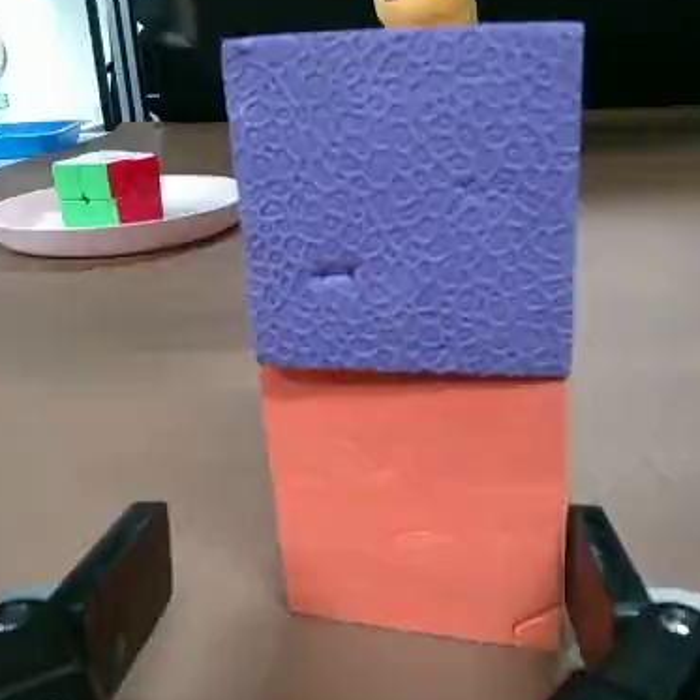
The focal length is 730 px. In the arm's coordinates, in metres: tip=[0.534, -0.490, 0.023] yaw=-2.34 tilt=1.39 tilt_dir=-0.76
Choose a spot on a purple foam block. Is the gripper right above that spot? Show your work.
Purple foam block: pixel (402, 197)
Where the gripper would land: (372, 518)
Gap right in the image ≈ 0.011 m
Gap up in the image ≈ -0.009 m, after correcting for the viewing angle (in raw pixels, the point is above the landing spot)
Image right, in the arm's axes = (cos(yaw), sin(yaw)) = (cos(-2.34), sin(-2.34)) = (-0.696, -0.718)
Image up, in the arm's axes = (-sin(yaw), cos(yaw)) = (0.718, -0.696)
Move = gap right · image right + gap up · image up = 0.011 · (-0.696, -0.718) + (-0.009) · (0.718, -0.696) = (-0.014, -0.002) m
Goal = tip + move = (0.534, -0.490) + (-0.014, -0.002) = (0.520, -0.492) m
Distance to move = √((-0.014)² + (-0.002)²) = 0.014 m
Lined up (within 0.02 m)? 0.014 < 0.02, so yes
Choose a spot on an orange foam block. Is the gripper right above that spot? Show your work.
Orange foam block: pixel (419, 509)
Where the gripper would land: (372, 518)
Gap right in the image ≈ 0.011 m
Gap up in the image ≈ -0.005 m
Image right, in the arm's axes = (cos(yaw), sin(yaw)) = (cos(-2.34), sin(-2.34)) = (-0.696, -0.718)
Image up, in the arm's axes = (-sin(yaw), cos(yaw)) = (0.718, -0.696)
Move = gap right · image right + gap up · image up = 0.011 · (-0.696, -0.718) + (-0.005) · (0.718, -0.696) = (-0.011, -0.004) m
Goal = tip + move = (0.534, -0.490) + (-0.011, -0.004) = (0.523, -0.494) m
Distance to move = √((-0.011)² + (-0.004)²) = 0.012 m
Lined up (within 0.02 m)? 0.012 < 0.02, so yes
